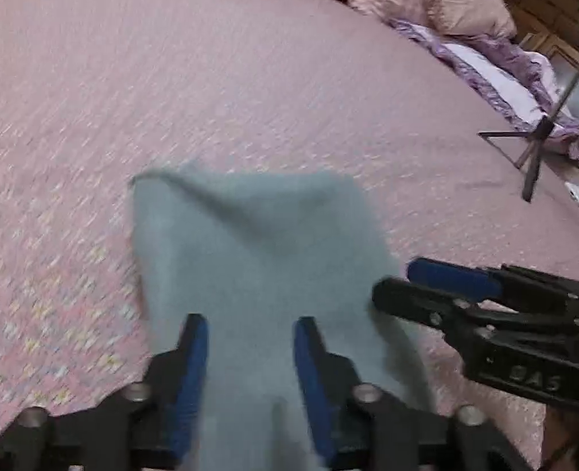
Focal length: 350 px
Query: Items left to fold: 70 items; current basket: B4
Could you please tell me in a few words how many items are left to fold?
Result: 70 items
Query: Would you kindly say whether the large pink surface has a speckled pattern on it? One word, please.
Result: Yes
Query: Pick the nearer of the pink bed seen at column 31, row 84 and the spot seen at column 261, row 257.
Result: spot seen at column 261, row 257
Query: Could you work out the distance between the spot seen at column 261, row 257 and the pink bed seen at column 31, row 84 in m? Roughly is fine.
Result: 0.34
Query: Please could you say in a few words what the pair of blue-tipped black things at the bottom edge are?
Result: Gripper fingers
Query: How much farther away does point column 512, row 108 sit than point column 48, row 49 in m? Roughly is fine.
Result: 0.46
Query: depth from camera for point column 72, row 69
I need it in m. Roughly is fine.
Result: 0.33
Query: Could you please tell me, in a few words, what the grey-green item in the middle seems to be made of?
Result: Soft fabric
